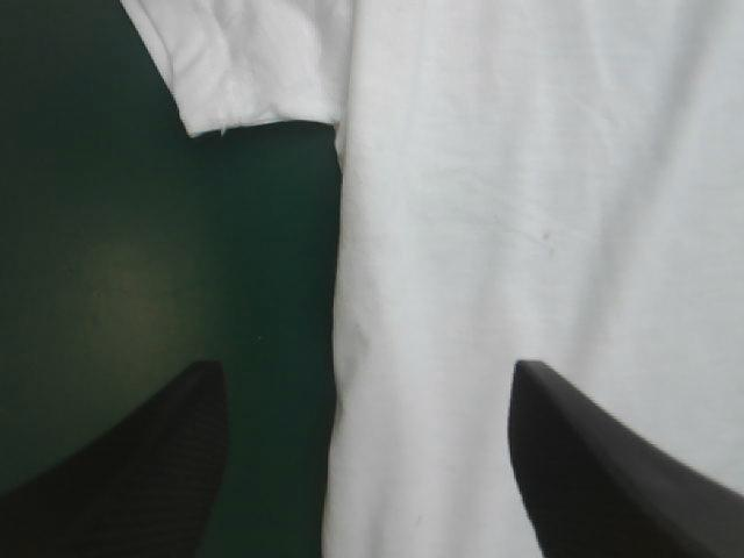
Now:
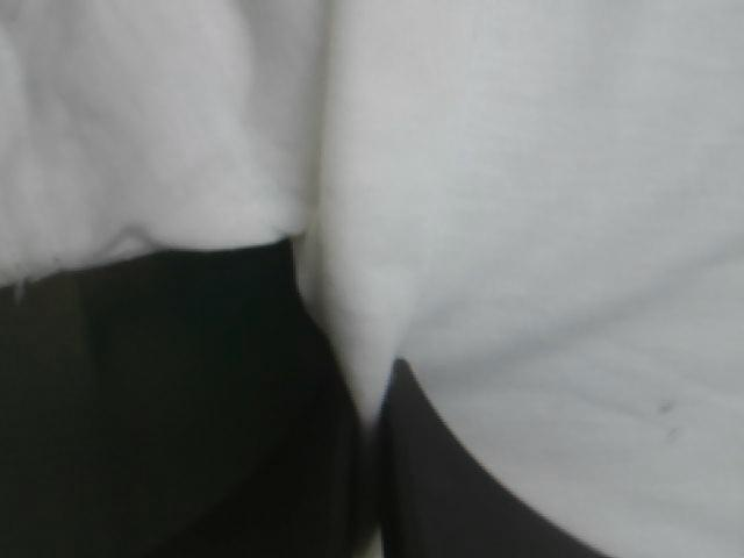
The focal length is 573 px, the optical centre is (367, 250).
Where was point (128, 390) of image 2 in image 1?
[258, 204]
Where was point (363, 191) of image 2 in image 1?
[375, 105]
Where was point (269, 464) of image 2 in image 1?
on the gripper
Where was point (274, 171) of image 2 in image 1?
[335, 97]
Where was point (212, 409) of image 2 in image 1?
[297, 218]
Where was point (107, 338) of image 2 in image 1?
[251, 176]
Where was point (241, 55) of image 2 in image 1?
[323, 45]
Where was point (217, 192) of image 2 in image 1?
[309, 103]
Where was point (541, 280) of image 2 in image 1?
[464, 159]
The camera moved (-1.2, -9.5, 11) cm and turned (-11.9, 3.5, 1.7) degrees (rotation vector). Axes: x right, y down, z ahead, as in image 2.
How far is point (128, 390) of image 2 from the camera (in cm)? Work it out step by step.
Match in image 1: (258, 204)
Lens distortion: small
Without the rotation = (258, 204) rotated by (11.9, -3.5, -1.7) degrees = (213, 83)
Disparity in y = 83 - 390 = -307 px
Pixels from centre = 83 - 250 = -167 px
Depth = (focal length * move down - pixels from centre * move ahead) / disparity = (573 * (-9.5) - (-167) * 11) / (-307) = (-5443.5 - (-1837)) / (-307) = -3606.5 / (-307) = 11.7 cm
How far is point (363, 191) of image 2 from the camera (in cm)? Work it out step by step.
Match in image 1: (375, 105)
Lens distortion: small
Without the rotation = (375, 105) rotated by (11.9, -3.5, -1.7) degrees = (333, -31)
Disparity in y = -31 - 191 = -222 px
Pixels from centre = -31 - 250 = -281 px
Depth = (focal length * move down - pixels from centre * move ahead) / disparity = (573 * (-9.5) - (-281) * 11) / (-222) = (-5443.5 - (-3091)) / (-222) = -2352.5 / (-222) = 10.6 cm
